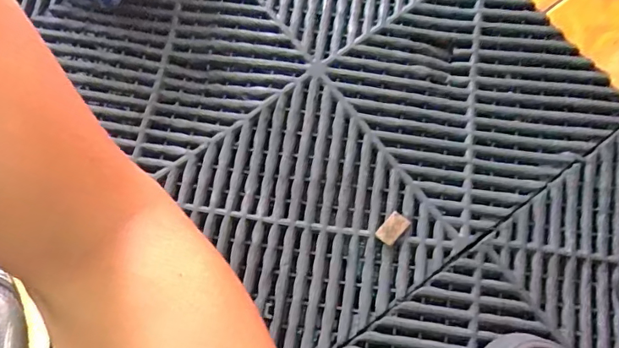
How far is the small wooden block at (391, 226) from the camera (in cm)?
40.0
